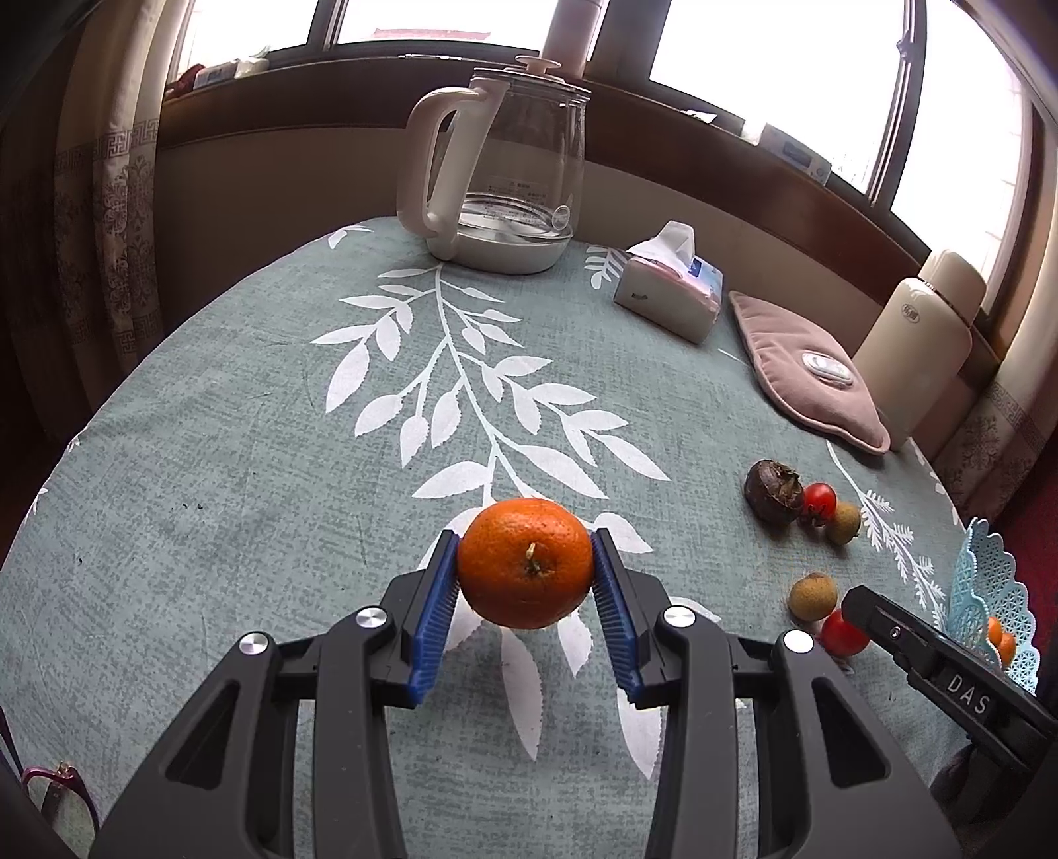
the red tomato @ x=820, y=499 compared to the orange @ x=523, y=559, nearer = orange
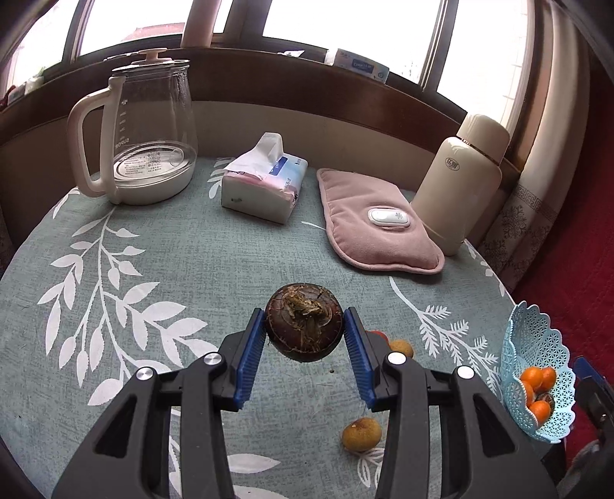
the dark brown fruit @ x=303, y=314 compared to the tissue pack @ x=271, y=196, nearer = dark brown fruit
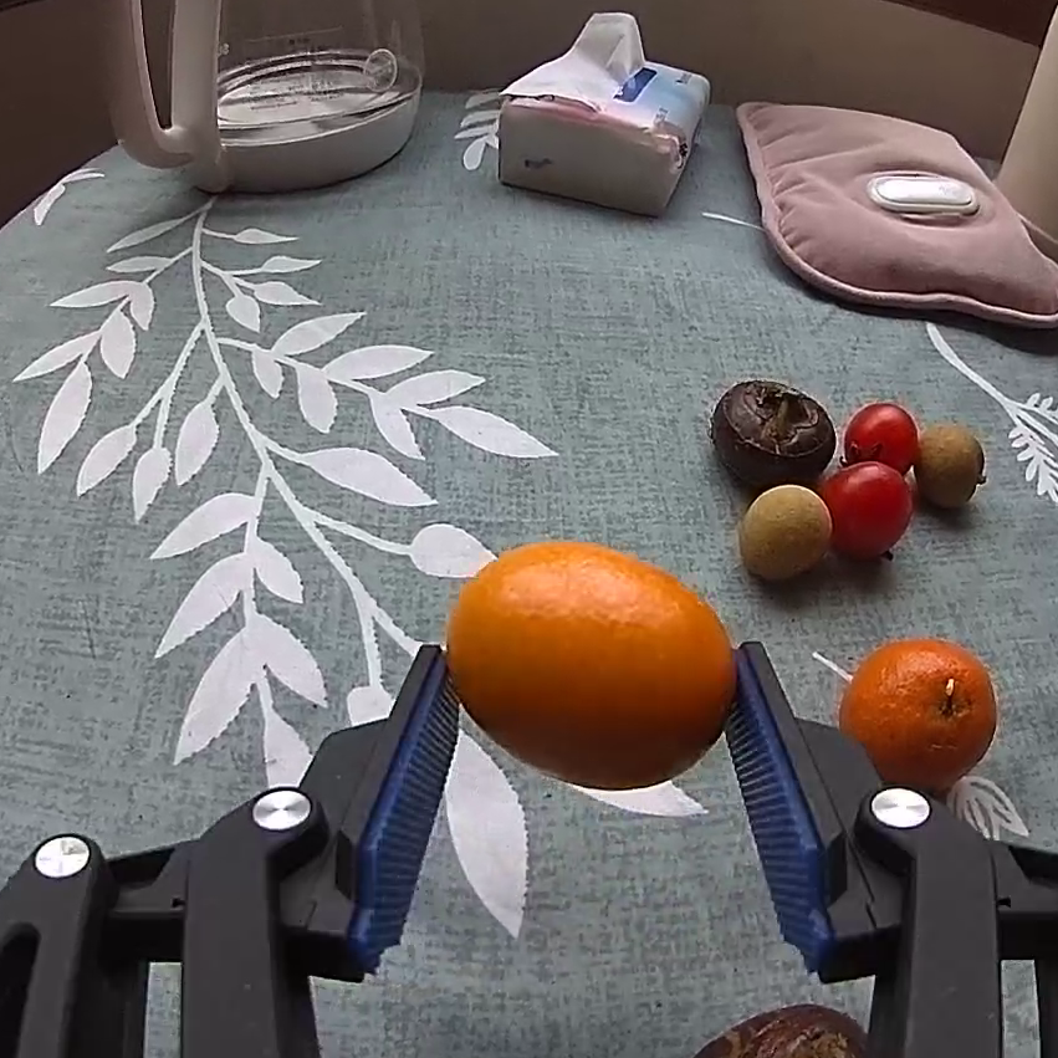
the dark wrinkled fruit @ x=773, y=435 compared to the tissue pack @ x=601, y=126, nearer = dark wrinkled fruit
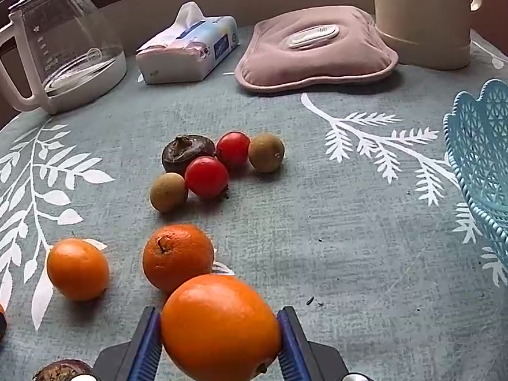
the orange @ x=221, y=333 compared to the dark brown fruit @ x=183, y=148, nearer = orange
